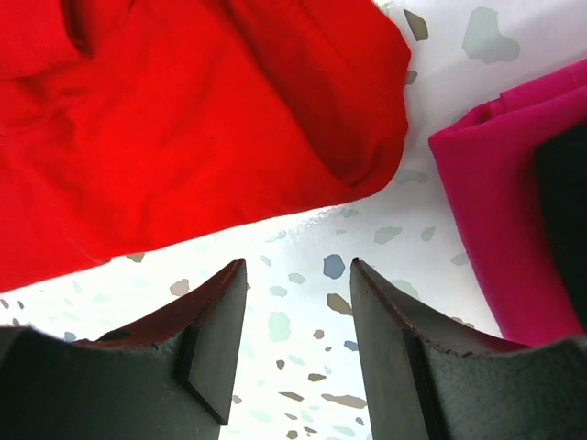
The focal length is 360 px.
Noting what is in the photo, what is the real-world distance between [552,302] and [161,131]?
175 millimetres

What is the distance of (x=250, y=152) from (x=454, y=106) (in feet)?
0.29

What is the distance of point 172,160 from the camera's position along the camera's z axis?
0.593 ft

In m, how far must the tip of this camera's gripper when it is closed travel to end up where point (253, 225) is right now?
0.05

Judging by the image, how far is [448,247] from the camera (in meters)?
0.17

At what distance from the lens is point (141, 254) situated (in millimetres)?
231

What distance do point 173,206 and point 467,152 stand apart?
147 mm

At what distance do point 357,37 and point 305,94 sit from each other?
0.03 metres

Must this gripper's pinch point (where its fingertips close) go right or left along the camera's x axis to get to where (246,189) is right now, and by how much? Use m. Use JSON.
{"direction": "left", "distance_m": 0.025}

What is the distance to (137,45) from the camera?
15.8cm

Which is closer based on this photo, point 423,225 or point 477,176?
point 477,176

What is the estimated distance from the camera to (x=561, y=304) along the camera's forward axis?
0.11m

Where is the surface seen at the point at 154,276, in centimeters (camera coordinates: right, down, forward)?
(-9.7, 3.3, 23.7)

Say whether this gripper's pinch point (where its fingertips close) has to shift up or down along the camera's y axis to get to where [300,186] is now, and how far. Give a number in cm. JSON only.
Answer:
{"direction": "up", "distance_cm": 3.6}

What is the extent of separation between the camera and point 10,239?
0.26 m

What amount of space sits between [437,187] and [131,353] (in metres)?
0.14

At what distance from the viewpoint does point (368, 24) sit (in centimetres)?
13.2

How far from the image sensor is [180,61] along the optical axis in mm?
155

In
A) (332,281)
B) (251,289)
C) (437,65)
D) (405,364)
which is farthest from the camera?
(251,289)

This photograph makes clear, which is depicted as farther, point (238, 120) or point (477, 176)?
point (238, 120)

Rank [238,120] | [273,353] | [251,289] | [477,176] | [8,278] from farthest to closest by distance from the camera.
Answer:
[8,278], [273,353], [251,289], [238,120], [477,176]

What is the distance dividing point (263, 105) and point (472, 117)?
82mm

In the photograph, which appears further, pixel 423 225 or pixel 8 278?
pixel 8 278

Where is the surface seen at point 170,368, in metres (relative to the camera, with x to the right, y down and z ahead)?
(-0.023, 0.025, 0.064)

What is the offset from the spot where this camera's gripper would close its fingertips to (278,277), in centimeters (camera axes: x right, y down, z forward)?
(-1.1, 1.2, 5.7)

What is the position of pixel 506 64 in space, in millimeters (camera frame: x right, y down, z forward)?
(74, -58, 129)

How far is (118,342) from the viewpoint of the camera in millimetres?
65
